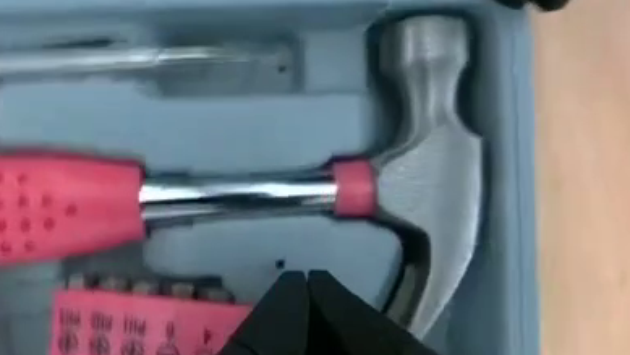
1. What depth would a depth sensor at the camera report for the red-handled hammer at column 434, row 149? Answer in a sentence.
The camera is separated from the red-handled hammer at column 434, row 149 by 11.6 cm.
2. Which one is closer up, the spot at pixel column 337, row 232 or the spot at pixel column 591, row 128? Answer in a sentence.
Of the spot at pixel column 337, row 232 and the spot at pixel column 591, row 128, the shallower in depth is the spot at pixel column 337, row 232.
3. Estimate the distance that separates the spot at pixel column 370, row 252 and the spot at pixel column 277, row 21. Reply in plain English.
Straight-line distance, the spot at pixel column 370, row 252 to the spot at pixel column 277, row 21: 5.4 cm.
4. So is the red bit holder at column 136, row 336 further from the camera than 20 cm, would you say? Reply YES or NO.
NO
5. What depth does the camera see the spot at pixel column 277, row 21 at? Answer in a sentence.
The photo places the spot at pixel column 277, row 21 at a depth of 11.6 cm.
